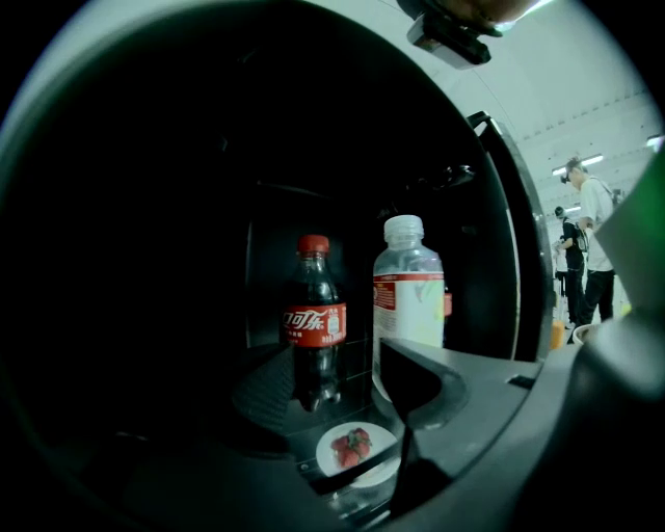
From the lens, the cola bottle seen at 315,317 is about 0.110 m away.
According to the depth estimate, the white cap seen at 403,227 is 0.139 m from the camera.
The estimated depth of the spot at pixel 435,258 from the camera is 0.131 m.
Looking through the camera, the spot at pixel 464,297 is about 0.184 m away.
